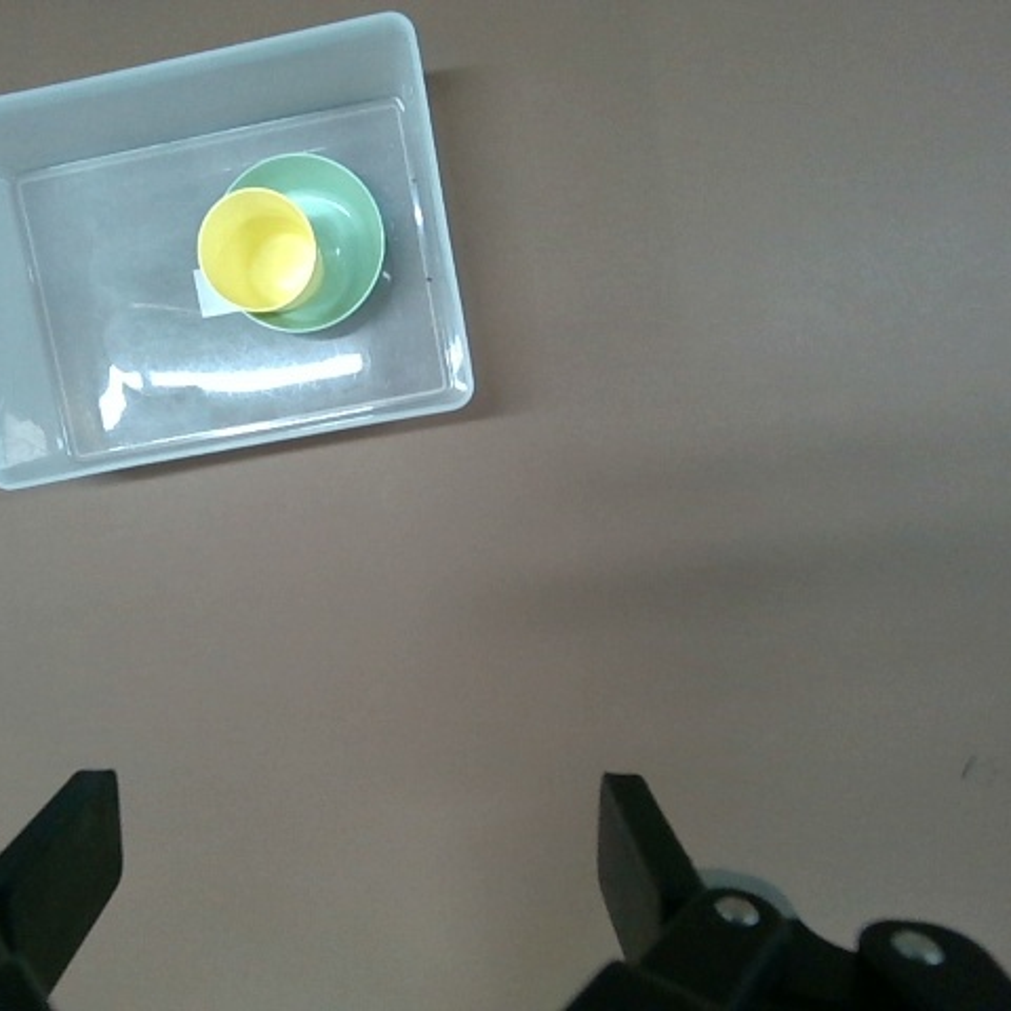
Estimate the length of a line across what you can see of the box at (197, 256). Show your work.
Real span ≈ 25.2 cm
Edges: (157, 65), (238, 448)
Apparent span = sqrt((238 - 157)^2 + (448 - 65)^2) = 391 px
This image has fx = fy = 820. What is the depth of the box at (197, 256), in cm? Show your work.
Depth = focal length * real span / apparent span = 820 * 25.2 / 391 = 52.8 cm
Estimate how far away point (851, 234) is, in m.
0.582
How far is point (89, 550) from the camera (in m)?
0.630
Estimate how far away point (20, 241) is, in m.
0.602
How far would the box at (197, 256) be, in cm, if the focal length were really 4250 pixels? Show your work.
Depth = focal length * real span / apparent span = 4250 * 25.2 / 391 = 273.9 cm
